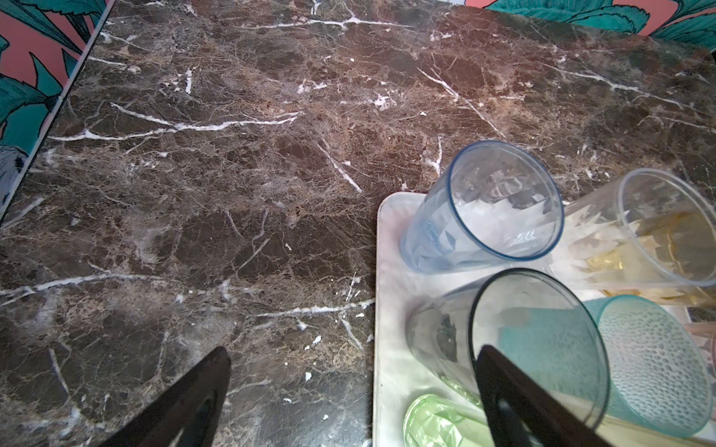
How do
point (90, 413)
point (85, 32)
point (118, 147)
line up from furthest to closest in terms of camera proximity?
point (85, 32)
point (118, 147)
point (90, 413)

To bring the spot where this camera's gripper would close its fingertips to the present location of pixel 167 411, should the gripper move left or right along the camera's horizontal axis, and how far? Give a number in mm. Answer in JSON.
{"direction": "left", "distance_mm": 47}

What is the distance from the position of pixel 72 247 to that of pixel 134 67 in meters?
0.231

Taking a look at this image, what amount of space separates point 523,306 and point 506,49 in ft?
1.499

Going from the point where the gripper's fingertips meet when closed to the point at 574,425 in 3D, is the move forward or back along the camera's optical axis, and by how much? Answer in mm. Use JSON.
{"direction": "back", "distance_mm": 35}

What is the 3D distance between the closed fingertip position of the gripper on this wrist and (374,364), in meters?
0.177

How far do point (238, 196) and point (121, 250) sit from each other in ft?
0.408

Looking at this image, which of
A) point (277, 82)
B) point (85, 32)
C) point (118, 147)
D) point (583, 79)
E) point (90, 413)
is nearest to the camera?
point (90, 413)

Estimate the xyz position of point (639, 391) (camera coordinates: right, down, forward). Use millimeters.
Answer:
(184, 105, 160)

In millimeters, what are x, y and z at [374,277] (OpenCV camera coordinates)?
(27, 65, 284)

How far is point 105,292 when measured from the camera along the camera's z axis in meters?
0.247

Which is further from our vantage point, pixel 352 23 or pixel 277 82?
pixel 352 23

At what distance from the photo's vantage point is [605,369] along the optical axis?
13.8 cm

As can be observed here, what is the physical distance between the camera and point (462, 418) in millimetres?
196

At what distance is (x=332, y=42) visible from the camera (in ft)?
1.305

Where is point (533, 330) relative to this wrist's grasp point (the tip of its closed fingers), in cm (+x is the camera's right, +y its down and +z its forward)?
(12.9, 2.5, 8.3)

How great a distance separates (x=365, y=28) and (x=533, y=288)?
0.432 meters

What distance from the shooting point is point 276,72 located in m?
0.364

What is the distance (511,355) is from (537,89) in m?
0.418

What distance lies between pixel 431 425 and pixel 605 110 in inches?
21.01

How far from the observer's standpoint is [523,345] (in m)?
0.187

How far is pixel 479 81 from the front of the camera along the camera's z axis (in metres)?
0.410

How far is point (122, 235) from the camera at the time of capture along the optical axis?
0.872 ft

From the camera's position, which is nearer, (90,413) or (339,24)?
(90,413)

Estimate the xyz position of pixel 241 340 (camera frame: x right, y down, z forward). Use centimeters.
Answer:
(-10.8, 11.5, 24.7)

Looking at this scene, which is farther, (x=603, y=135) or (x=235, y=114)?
(x=603, y=135)

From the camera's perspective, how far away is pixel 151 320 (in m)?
0.244
